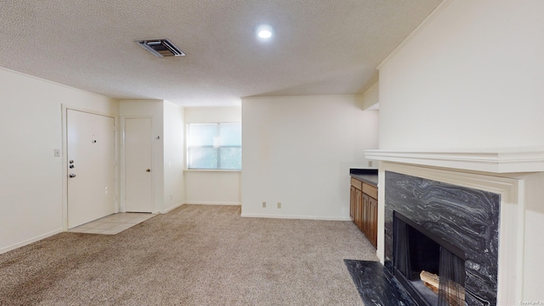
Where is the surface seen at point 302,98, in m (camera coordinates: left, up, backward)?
(-0.62, 1.11, -4.06)

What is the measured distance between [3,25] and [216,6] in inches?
74.7

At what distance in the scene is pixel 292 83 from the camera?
331cm

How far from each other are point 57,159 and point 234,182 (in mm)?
3210

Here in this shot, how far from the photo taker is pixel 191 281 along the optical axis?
2133 mm

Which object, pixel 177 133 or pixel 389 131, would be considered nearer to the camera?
pixel 389 131

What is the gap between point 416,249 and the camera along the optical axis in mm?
2029

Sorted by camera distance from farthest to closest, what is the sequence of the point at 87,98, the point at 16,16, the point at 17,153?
the point at 87,98 > the point at 17,153 > the point at 16,16

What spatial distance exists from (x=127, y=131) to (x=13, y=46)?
98.7 inches

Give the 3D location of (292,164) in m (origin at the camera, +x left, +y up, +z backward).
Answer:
(-0.43, -0.24, -4.11)

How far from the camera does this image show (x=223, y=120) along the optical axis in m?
5.11

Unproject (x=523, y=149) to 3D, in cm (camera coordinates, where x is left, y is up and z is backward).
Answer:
(-108, 2, -86)

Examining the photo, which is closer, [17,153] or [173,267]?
[173,267]

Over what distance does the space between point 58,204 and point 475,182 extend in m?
5.26

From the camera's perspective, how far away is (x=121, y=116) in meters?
4.44

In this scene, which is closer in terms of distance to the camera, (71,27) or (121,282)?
(71,27)

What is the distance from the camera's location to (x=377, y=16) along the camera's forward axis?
5.40ft

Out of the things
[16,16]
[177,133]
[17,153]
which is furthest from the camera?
[177,133]

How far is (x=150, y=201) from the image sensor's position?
442 cm

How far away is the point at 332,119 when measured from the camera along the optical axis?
4023 millimetres

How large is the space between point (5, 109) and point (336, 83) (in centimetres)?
476

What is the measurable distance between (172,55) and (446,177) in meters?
2.82

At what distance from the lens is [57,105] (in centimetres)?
330
